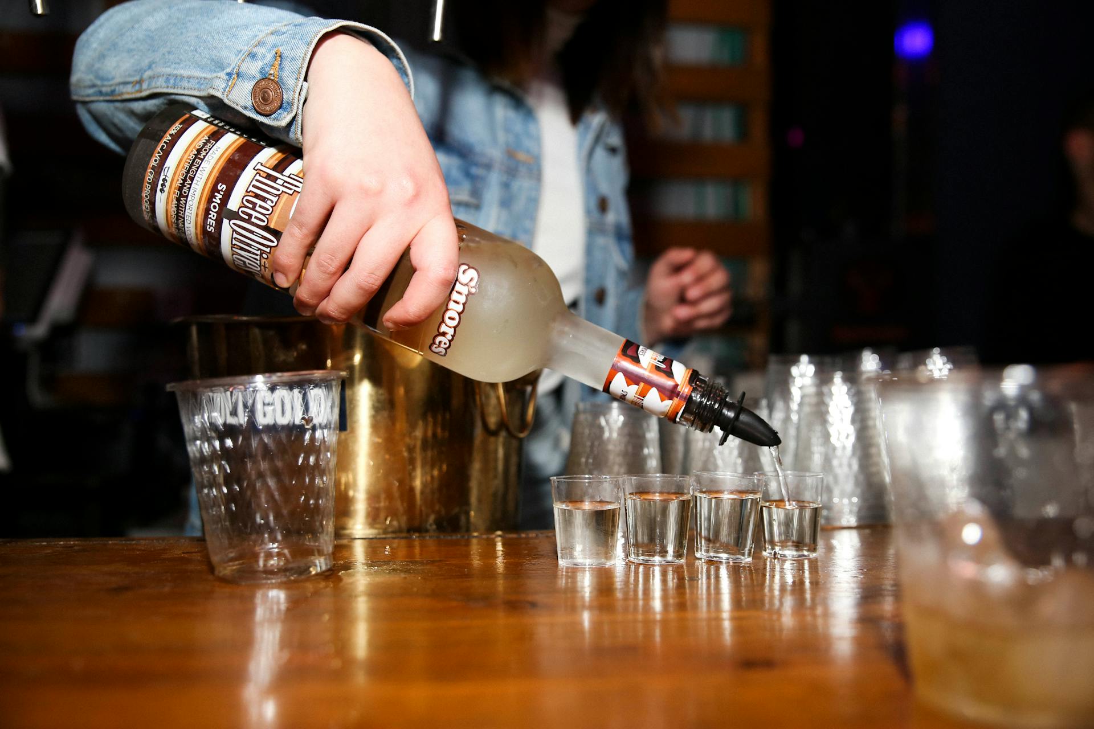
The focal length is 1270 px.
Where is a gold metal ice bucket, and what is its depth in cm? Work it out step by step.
Location: (391, 424)
Edge pixels: (187, 319), (515, 496)
Apparent size = √((515 - 187)² + (496 - 319)²) = 373 px
Actual size ≈ 20.9 cm
Depth = focal length × actual size / apparent size = 1270 × 20.9 / 373 = 71.2 cm
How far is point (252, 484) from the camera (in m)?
0.598
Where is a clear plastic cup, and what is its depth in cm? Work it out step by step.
Location: (264, 471)
Edge pixels: (255, 375), (273, 580)
Apparent size = √((273 - 255)² + (580 - 375)²) = 206 px
Actual size ≈ 9.8 cm
Depth = focal length × actual size / apparent size = 1270 × 9.8 / 206 = 60.4 cm
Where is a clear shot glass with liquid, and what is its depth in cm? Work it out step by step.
Location: (587, 519)
Edge pixels: (584, 475), (588, 566)
Apparent size = √((588 - 584)² + (566 - 475)²) = 91 px
Actual size ≈ 4.6 cm
Depth = focal length × actual size / apparent size = 1270 × 4.6 / 91 = 64.2 cm
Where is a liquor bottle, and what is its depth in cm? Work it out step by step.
Location: (478, 307)
Edge pixels: (134, 154), (774, 438)
Apparent size = √((774 - 134)² + (438 - 154)²) = 700 px
Actual size ≈ 35.6 cm
Depth = focal length × actual size / apparent size = 1270 × 35.6 / 700 = 64.6 cm
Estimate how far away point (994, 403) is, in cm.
42.6
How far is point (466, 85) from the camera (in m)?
0.977
